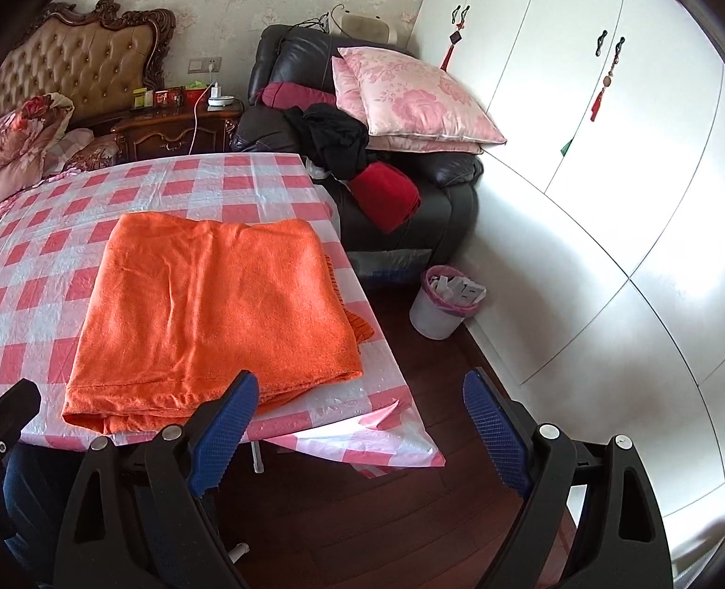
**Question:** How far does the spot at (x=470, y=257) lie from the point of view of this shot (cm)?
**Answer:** 111.7 cm

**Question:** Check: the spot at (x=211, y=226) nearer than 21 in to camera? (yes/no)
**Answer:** yes

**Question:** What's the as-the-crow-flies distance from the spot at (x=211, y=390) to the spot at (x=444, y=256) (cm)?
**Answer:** 104.3 cm

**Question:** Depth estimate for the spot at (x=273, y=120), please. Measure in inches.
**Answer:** 30.5 in

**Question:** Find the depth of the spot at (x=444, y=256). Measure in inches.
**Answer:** 43.4 in

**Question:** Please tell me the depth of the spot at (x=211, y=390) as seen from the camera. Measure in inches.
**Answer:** 7.1 in

